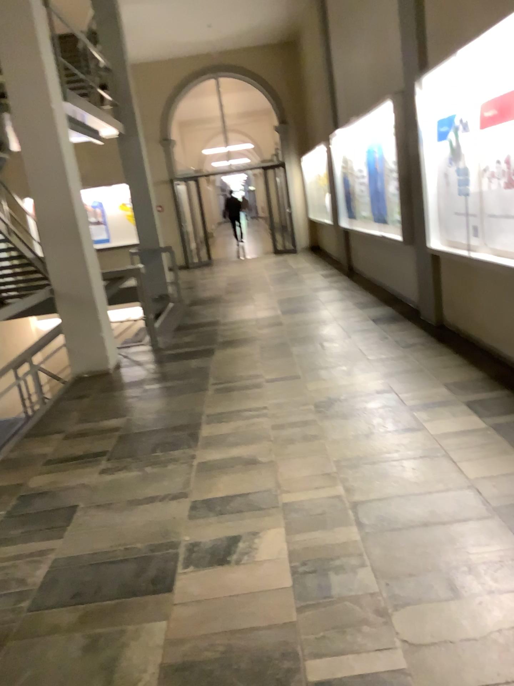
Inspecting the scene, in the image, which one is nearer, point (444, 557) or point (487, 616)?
point (487, 616)

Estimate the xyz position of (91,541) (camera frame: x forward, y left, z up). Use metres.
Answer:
(2.60, 0.76, -0.92)

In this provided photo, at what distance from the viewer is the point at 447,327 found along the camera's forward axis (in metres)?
4.95

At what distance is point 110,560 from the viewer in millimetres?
2428

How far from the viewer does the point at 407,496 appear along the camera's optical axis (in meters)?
2.59

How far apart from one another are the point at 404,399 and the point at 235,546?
1.77 meters

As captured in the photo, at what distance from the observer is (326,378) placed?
437cm

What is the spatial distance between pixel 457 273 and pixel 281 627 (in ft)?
11.5

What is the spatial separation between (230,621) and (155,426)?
2.06 meters

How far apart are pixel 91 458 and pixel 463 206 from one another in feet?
10.5

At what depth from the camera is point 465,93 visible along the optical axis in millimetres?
3988

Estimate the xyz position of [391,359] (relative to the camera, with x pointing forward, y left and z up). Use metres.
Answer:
(4.61, -1.08, -0.15)

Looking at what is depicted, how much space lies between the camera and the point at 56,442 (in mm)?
3850

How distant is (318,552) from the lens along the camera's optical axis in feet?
7.46

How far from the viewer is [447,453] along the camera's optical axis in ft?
9.61

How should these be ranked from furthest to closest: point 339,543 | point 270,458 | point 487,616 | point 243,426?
1. point 243,426
2. point 270,458
3. point 339,543
4. point 487,616

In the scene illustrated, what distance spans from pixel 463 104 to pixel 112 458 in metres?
3.41

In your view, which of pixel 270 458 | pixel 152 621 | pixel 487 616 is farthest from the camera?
pixel 270 458

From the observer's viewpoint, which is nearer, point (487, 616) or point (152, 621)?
point (487, 616)

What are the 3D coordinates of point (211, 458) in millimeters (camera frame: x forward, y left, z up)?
(3285, 269, -677)

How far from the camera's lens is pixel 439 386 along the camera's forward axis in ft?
12.8

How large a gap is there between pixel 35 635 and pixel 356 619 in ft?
3.76

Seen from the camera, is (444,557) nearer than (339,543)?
Yes
